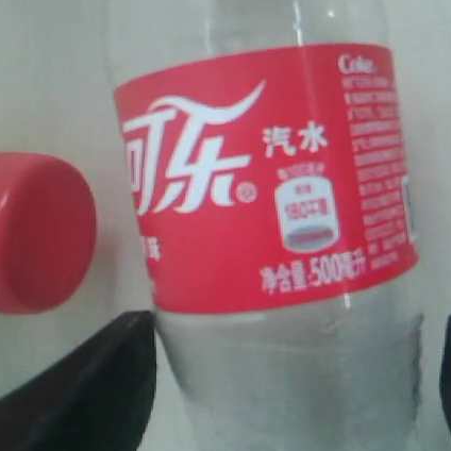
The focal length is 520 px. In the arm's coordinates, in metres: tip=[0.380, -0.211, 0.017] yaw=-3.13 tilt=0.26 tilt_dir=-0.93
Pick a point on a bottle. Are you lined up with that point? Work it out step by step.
Bottle: pixel (270, 184)
Spot straight below the gripper: (306, 352)
Error right in the image ≈ -0.002 m
Error up in the image ≈ 0.041 m
Image right, in the arm's axes = (cos(yaw), sin(yaw)) = (cos(-3.13), sin(-3.13)) = (-1.000, -0.012)
Image up, in the arm's axes = (-sin(yaw), cos(yaw)) = (0.012, -1.000)
Move = error right × image right + error up × image up = -0.002 × (-1.000, -0.012) + 0.041 × (0.012, -1.000) = (0.002, -0.041) m
Target = tip + move = (0.380, -0.211) + (0.002, -0.041) = (0.382, -0.252) m
Length of the move = √(0.002² + (-0.041)²) = 0.041 m
Lined up (within 0.02 m)? 0.041 ≥ 0.02, so no
